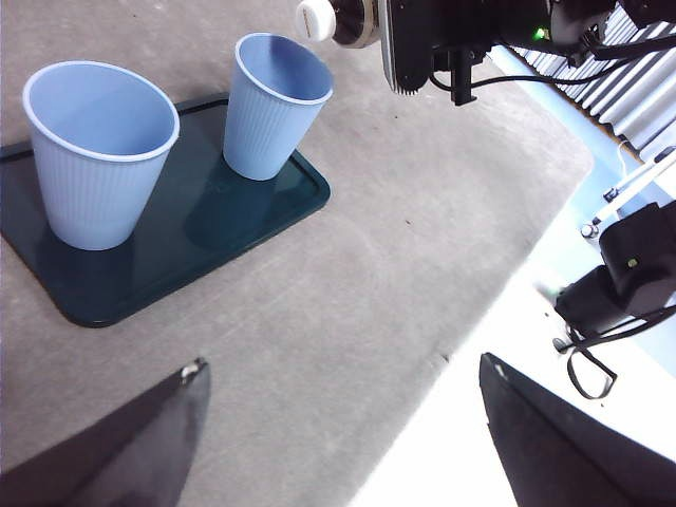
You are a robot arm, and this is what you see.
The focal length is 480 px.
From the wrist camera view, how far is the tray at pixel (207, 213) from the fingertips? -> About 31.9 cm.
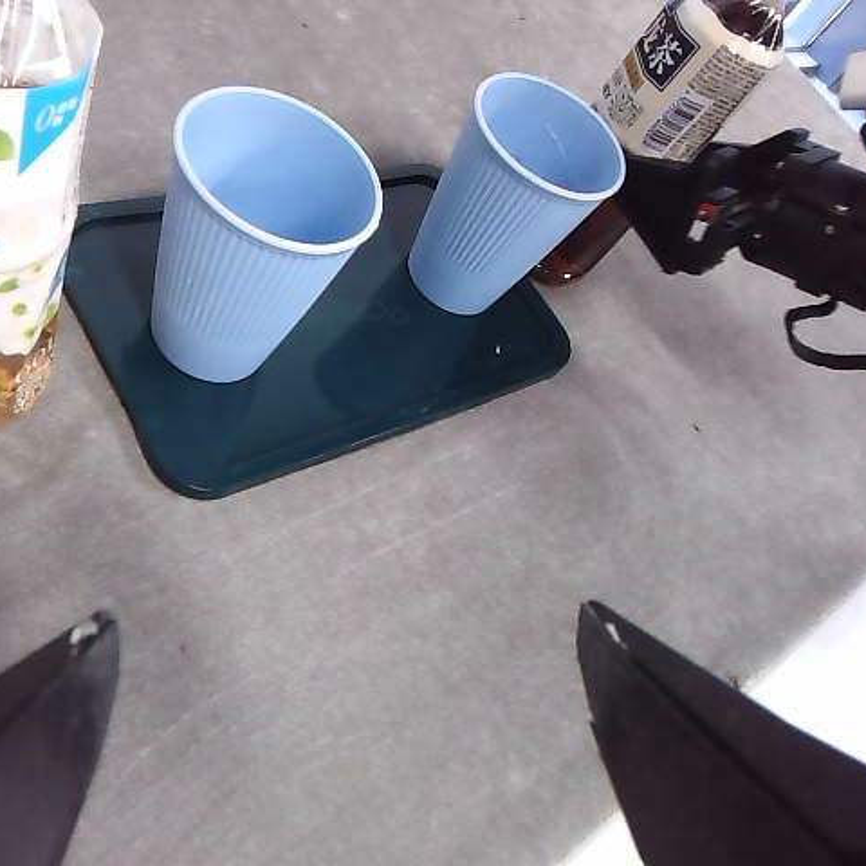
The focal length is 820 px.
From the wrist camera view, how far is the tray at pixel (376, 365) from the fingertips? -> About 31.3 cm.
